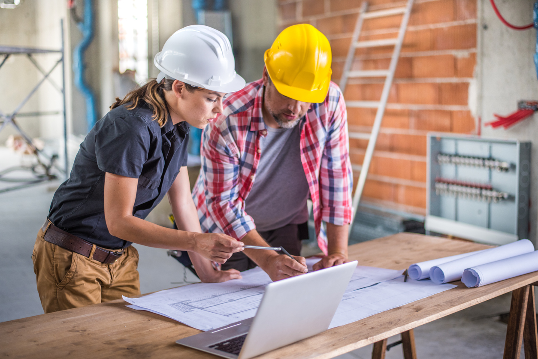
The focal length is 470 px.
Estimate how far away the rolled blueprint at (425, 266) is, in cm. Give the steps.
Edges: (408, 267), (485, 250)
Real size ≈ 25.3 cm
Size in pixels = √((485 − 408)² + (267 − 250)²) = 79 px
Depth = focal length × real size / size in pixels = 470 × 25.3 / 79 = 150.5 cm
